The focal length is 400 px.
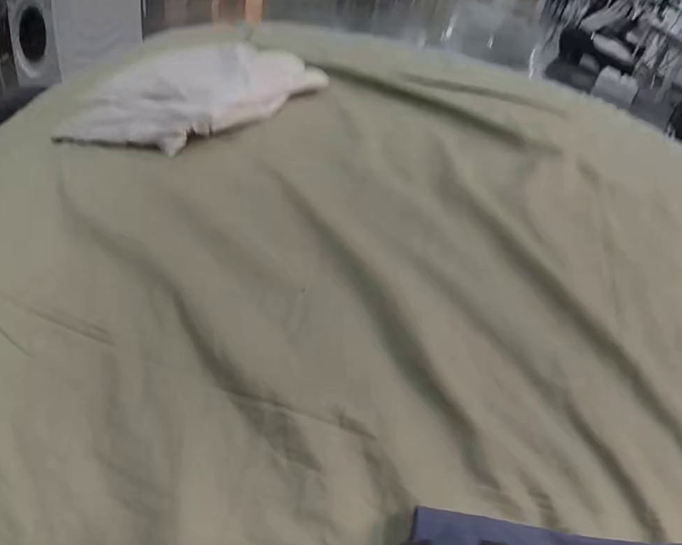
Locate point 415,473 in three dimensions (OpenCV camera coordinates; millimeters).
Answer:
(28, 83, 148)

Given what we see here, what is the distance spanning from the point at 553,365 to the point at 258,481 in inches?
6.26

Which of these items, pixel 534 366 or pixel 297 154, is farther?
pixel 297 154

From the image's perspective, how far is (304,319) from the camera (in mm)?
205

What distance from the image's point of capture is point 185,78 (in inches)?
15.03

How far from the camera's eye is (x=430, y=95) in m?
0.430

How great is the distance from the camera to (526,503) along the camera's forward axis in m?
0.135

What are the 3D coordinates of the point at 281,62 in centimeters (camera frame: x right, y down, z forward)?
(-8.2, -24.5, 43.7)

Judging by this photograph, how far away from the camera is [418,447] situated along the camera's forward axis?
0.512ft

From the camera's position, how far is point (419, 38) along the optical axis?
8.616 ft

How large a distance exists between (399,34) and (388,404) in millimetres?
3141

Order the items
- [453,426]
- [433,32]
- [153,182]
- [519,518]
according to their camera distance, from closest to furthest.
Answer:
1. [519,518]
2. [453,426]
3. [153,182]
4. [433,32]

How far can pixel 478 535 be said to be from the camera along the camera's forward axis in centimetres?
12.5

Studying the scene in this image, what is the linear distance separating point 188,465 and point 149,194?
0.210m

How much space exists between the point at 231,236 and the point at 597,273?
9.75 inches

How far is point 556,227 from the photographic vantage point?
276mm

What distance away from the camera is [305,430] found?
0.163 m

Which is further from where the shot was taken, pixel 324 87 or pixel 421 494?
pixel 324 87

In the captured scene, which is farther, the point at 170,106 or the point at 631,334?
the point at 170,106

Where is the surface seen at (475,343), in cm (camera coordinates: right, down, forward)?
(6.9, 3.6, 19.5)

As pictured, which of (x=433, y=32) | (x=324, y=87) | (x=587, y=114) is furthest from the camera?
(x=433, y=32)

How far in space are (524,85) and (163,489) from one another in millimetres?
659

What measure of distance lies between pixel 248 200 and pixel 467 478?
22.4 cm
